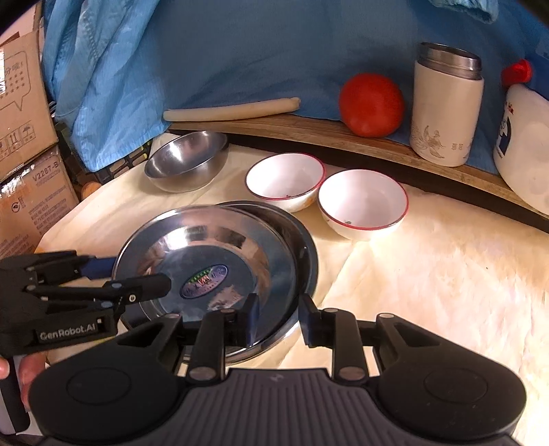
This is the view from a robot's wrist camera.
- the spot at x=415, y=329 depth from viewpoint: 74 mm
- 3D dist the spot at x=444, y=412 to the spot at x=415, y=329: 41 mm
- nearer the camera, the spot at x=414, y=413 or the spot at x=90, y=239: the spot at x=414, y=413
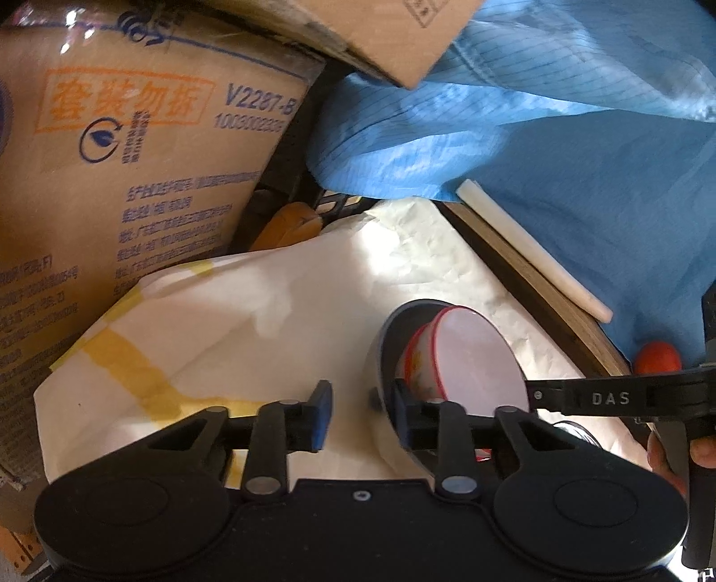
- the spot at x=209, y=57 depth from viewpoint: 82 mm
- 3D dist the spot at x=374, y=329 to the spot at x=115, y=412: 174 mm
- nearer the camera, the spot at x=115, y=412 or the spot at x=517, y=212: the spot at x=115, y=412
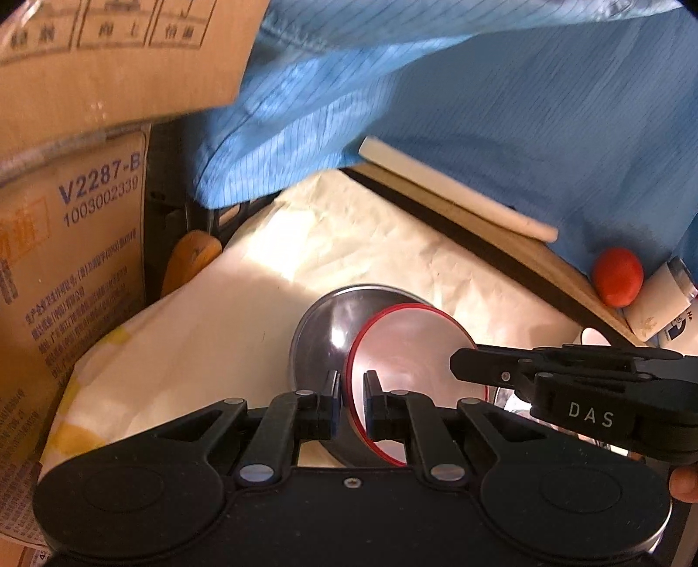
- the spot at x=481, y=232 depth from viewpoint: 303 mm
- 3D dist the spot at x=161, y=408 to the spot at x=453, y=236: 309 mm
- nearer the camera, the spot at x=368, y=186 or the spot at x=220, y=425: the spot at x=220, y=425
